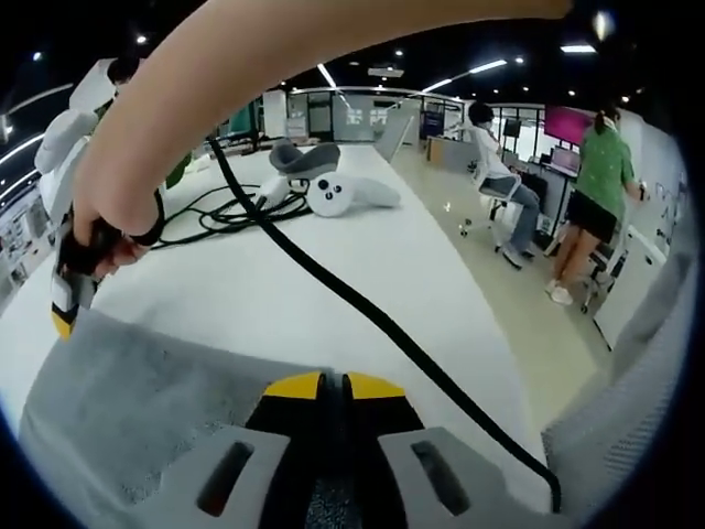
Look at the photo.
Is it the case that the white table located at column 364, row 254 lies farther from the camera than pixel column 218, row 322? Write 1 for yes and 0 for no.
1

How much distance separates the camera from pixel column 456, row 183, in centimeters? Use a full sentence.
Pixel column 456, row 183 is at a depth of 363.2 centimeters.

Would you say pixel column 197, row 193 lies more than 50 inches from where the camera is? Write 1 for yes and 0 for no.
0

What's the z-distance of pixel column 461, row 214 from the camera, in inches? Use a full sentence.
Pixel column 461, row 214 sits 98.5 inches from the camera.

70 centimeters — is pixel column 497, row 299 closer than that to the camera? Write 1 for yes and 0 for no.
0

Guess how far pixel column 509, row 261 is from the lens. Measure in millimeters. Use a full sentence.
The range from the camera to pixel column 509, row 261 is 1672 millimeters.

